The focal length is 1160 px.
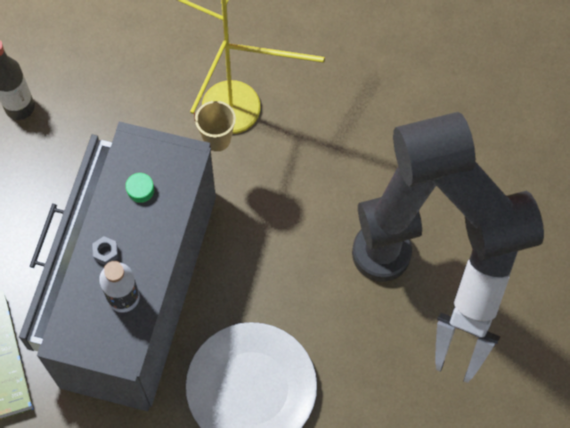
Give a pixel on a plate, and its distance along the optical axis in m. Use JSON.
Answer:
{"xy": [251, 380], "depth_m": 2.065}

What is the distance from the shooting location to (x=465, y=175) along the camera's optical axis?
1594mm

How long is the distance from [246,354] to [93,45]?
2.333ft

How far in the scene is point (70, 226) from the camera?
198.6cm

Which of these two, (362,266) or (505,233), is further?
(362,266)

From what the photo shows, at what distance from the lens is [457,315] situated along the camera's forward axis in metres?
1.76

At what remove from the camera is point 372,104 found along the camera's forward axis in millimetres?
2284

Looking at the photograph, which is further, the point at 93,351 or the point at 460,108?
the point at 460,108

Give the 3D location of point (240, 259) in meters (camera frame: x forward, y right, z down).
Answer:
(2.157, -0.083, 0.085)

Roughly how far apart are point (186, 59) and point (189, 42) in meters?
0.04

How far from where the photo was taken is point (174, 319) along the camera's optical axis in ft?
6.77

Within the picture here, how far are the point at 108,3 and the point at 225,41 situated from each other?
0.44 metres

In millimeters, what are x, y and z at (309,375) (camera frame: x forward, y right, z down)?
(2053, 43, 285)

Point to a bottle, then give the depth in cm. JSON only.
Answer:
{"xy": [119, 286], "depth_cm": 180.5}

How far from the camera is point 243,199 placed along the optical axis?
7.230 feet

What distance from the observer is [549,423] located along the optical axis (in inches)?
80.54

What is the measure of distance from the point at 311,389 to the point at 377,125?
546 millimetres

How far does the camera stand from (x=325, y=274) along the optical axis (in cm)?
214.8

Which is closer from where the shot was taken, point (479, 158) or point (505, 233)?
point (505, 233)
